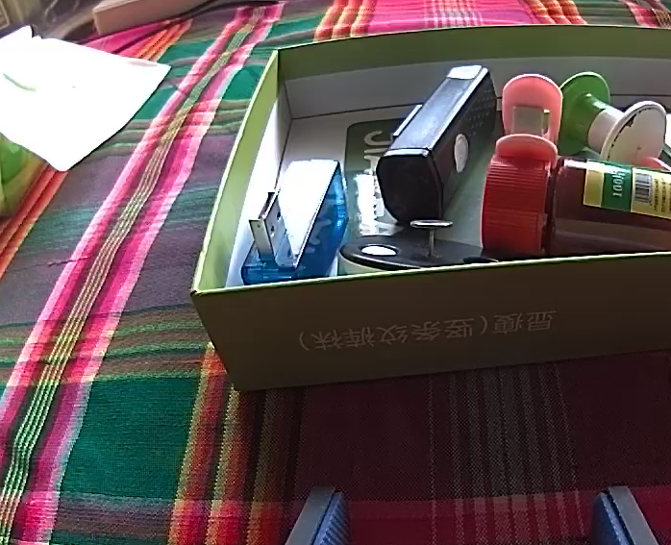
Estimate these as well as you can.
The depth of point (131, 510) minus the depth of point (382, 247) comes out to -46 millimetres.
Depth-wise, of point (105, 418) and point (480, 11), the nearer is point (105, 418).
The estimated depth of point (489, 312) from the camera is 128 millimetres.
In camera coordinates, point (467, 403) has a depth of 140 millimetres.
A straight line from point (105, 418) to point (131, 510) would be 32 millimetres long.
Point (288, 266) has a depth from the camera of 150 millimetres.
